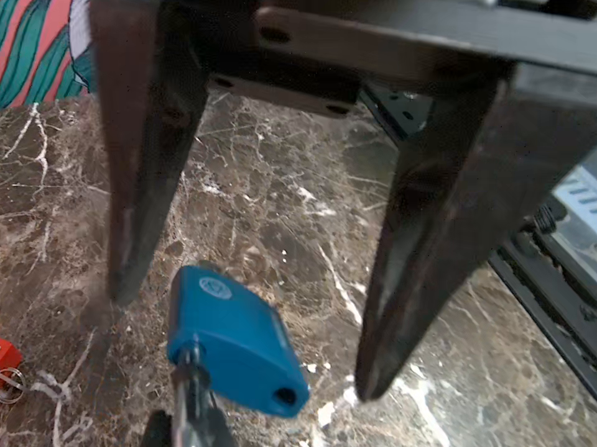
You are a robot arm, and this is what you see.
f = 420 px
**Question:** Tell me if the point at (145, 365) is nearer to the camera than 0.1 m.
A: Yes
B: No
**Answer:** B

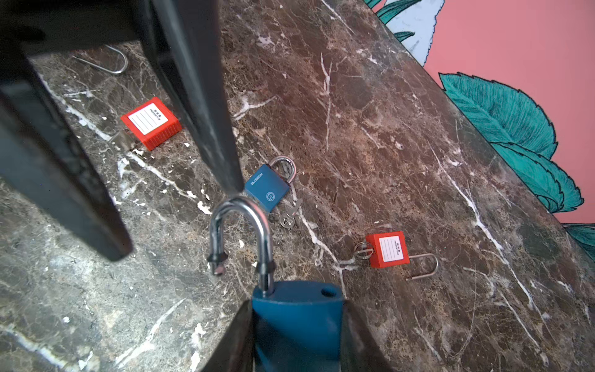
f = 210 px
**Question:** Tell me if the point at (442, 342) is nearer to the camera than 0.4 m.
A: No
B: Yes
**Answer:** B

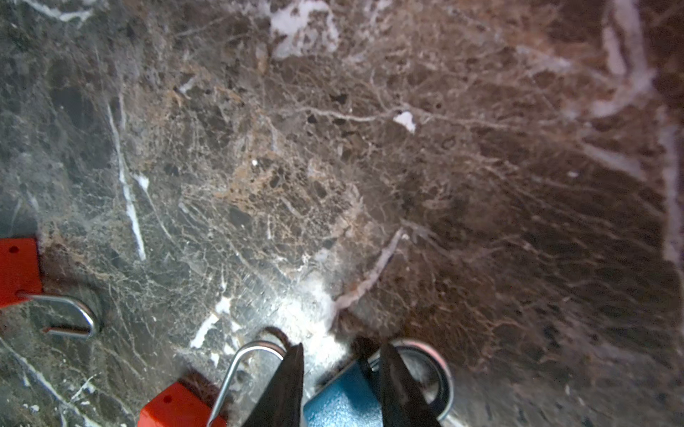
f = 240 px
**Question:** Tell me if the point at (242, 211) is nearer to the camera than 0.3 m.
A: No
B: Yes
**Answer:** B

